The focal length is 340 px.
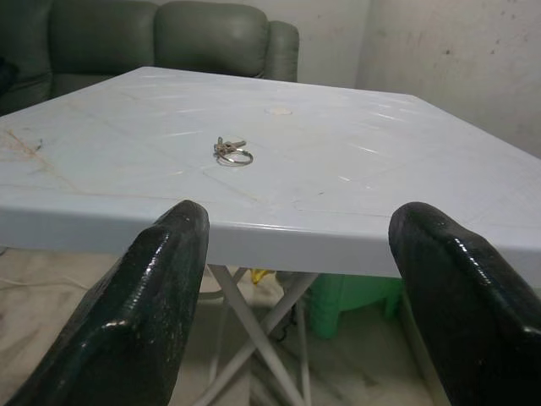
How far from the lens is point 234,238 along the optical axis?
27.9cm

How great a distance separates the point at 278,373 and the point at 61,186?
0.50 metres

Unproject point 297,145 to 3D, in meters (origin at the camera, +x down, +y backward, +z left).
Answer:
(-0.073, -0.461, -0.037)

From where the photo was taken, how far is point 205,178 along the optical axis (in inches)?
13.67

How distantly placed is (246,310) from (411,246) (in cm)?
50.2

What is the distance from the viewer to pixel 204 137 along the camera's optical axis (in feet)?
1.50

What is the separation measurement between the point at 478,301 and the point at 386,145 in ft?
1.54

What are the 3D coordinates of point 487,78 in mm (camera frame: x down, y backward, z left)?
(-298, -844, -536)

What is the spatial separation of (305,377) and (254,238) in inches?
27.57

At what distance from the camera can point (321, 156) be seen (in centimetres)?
43.4

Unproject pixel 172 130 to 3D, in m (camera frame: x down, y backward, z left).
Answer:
(-0.094, -0.472, 0.132)

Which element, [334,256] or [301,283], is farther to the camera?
[301,283]

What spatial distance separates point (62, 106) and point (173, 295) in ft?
1.92

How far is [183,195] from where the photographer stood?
31.1 centimetres

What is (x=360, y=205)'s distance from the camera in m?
0.32

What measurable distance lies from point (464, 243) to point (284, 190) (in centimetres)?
26.7

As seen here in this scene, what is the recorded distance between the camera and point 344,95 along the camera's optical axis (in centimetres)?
83.4

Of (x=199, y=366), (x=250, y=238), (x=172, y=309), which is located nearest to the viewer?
(x=172, y=309)

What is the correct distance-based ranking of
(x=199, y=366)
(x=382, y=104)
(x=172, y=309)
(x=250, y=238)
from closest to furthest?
(x=172, y=309), (x=250, y=238), (x=382, y=104), (x=199, y=366)

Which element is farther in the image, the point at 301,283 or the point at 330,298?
the point at 330,298

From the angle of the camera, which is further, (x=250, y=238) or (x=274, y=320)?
(x=274, y=320)

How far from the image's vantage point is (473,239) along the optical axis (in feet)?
0.24

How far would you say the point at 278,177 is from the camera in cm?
36.4
